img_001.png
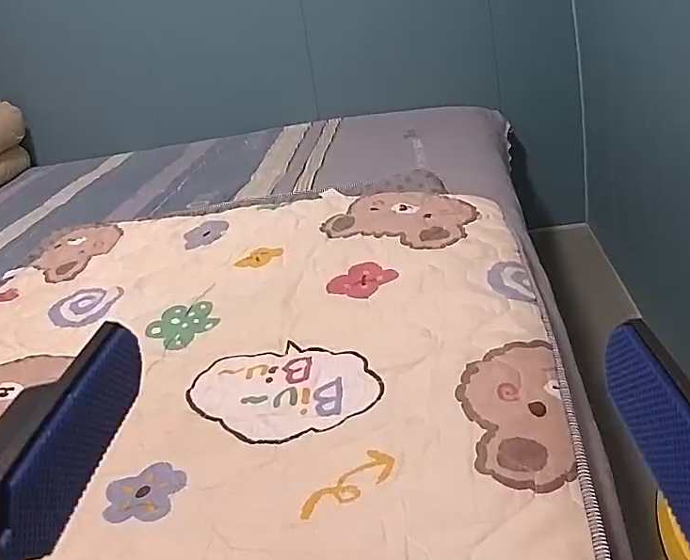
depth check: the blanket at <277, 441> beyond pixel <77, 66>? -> No
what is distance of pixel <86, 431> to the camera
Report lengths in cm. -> 9.7 centimetres
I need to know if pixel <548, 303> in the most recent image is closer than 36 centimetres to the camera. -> No
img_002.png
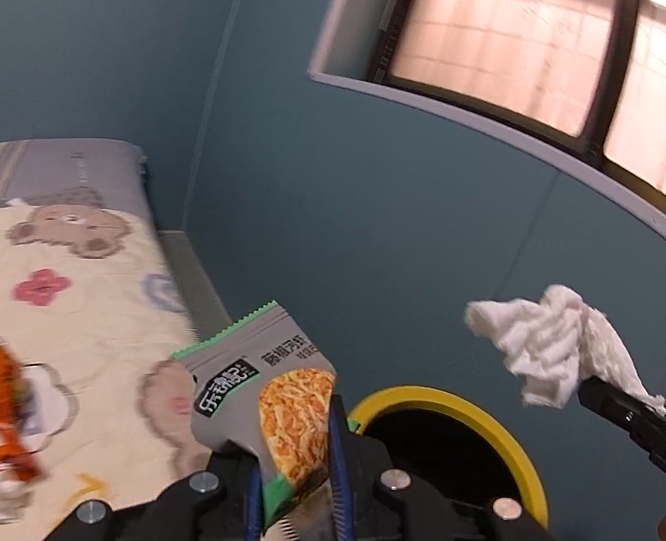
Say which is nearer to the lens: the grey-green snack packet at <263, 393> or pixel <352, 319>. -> The grey-green snack packet at <263, 393>
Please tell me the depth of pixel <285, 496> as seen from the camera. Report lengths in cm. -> 8.6 centimetres
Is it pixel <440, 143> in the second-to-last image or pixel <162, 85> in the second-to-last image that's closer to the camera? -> Pixel <440, 143> in the second-to-last image
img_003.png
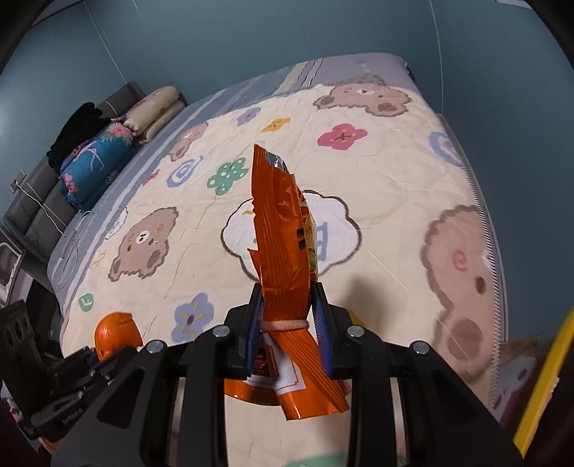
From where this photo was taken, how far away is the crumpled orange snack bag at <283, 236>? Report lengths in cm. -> 8.9 centimetres
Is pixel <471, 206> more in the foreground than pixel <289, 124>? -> Yes
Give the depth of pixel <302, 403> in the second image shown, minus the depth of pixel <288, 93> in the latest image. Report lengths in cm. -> -42.7 centimetres
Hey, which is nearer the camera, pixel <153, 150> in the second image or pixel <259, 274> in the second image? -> Pixel <259, 274> in the second image
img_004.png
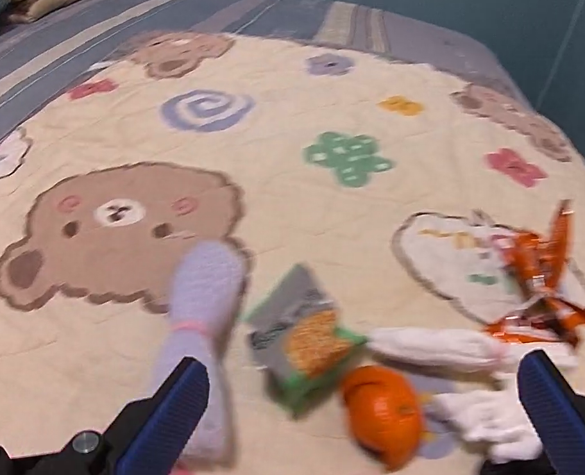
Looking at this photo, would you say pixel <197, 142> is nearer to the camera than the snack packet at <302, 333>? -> No
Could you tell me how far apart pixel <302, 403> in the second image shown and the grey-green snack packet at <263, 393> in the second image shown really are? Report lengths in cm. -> 1.3 centimetres
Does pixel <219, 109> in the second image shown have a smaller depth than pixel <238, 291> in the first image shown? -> No
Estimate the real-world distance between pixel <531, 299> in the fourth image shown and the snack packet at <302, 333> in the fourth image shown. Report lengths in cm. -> 18.7 centimetres
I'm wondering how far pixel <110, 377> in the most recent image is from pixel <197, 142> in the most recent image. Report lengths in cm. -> 27.3 centimetres
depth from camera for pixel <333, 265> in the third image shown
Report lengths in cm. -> 22.3 centimetres
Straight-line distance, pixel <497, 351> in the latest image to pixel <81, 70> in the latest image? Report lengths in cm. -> 83.2 centimetres
